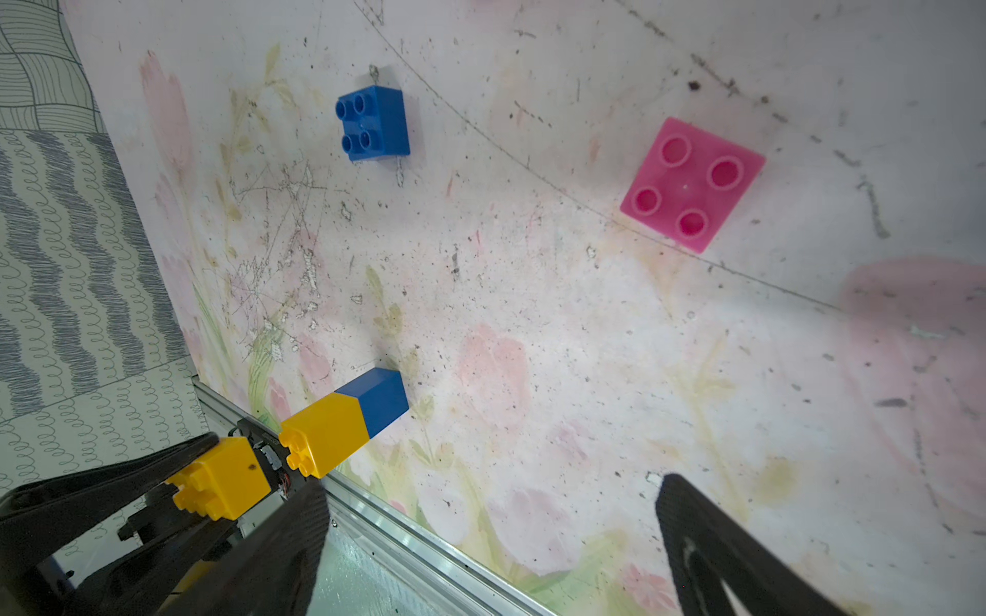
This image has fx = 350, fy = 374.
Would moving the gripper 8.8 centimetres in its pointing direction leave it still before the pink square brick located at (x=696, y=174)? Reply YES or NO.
NO.

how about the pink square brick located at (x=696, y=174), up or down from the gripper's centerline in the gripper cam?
Up.

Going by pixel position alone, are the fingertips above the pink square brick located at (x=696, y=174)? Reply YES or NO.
NO.

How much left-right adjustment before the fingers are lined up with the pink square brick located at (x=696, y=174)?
Right 7 centimetres.

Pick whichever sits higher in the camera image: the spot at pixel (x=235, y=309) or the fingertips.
The spot at pixel (x=235, y=309).

